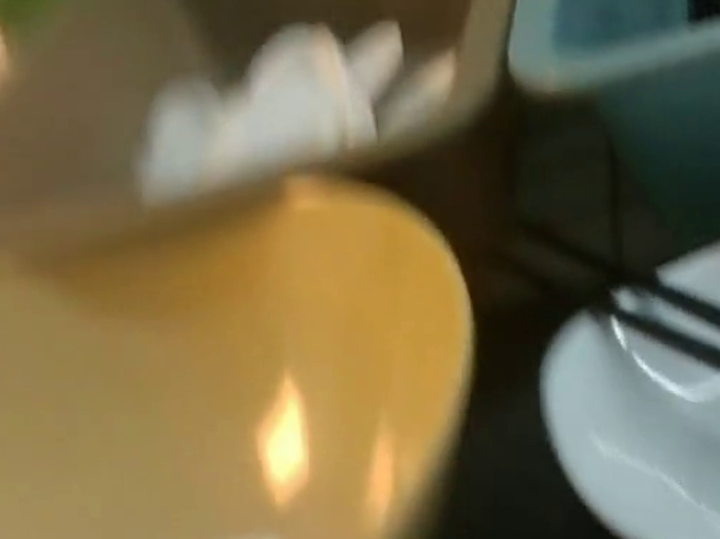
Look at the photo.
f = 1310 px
**Question:** What is the depth value of the spot at column 639, row 401 (mm)? Format: JSON
**Answer:** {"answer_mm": 362}

**Question:** Estimate depth: the spot at column 224, row 46. Measure in mm. Format: JSON
**Answer:** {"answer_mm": 675}

**Question:** What's the distance from my viewpoint to the spot at column 113, row 275 (mm)? Format: JSON
**Answer:** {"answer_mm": 404}

**Question:** How far is the spot at column 590, row 353 from me, looking through this camera (mm)? Format: JSON
**Answer:** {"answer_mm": 367}

**Question:** Camera distance of the spot at column 46, row 67 (mm)? Format: JSON
**Answer:** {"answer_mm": 567}

**Question:** Of the spot at column 644, row 15 and the spot at column 52, row 255, which sits deeper in the scene? Format: JSON
**Answer:** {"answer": "spot at column 644, row 15"}

